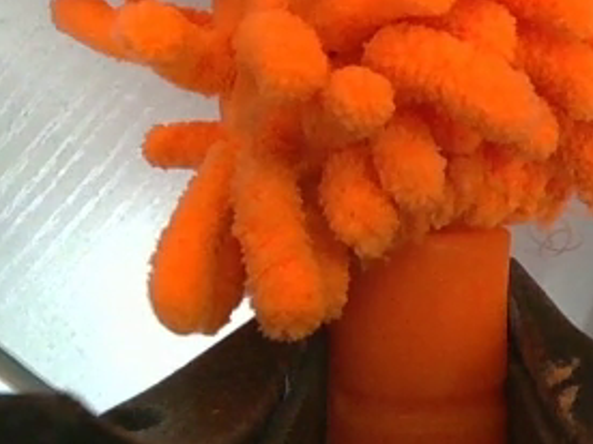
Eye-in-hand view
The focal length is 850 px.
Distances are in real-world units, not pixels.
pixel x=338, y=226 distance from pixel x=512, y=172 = 2.1 cm.
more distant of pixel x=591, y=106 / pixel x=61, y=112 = Pixel x=61, y=112.
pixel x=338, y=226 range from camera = 8.9 cm.
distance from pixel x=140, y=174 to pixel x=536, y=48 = 12.2 cm.
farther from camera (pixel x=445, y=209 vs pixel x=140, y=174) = Pixel x=140, y=174.
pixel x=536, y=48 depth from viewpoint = 9.0 cm.
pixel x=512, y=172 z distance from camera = 9.4 cm.
